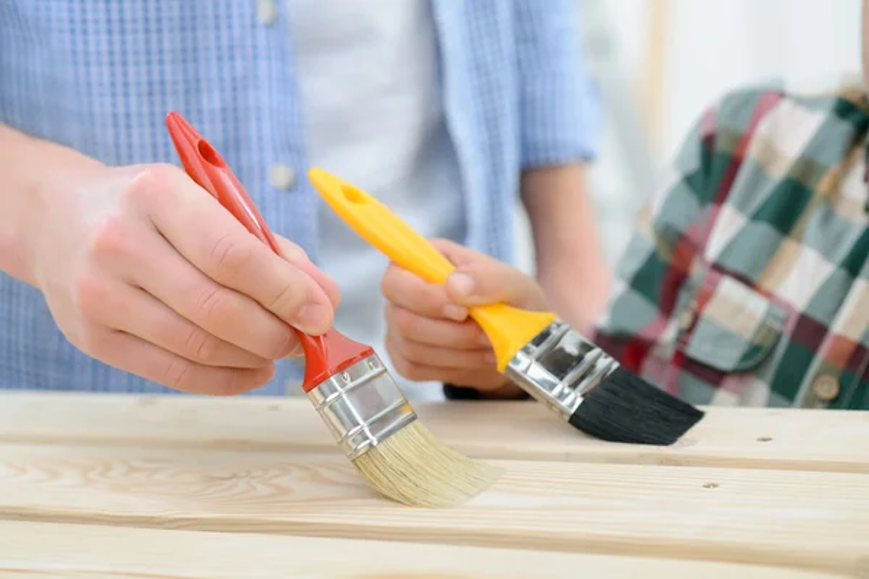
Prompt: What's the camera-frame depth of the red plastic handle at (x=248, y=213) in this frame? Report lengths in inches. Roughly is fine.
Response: 27

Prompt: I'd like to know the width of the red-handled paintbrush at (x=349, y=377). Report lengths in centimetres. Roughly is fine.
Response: 3

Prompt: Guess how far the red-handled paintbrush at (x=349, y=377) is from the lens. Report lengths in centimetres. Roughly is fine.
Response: 68

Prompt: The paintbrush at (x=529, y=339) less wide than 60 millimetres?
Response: yes

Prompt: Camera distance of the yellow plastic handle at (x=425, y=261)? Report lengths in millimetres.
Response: 786

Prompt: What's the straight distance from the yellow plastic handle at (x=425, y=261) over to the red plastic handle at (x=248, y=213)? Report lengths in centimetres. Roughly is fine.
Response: 12

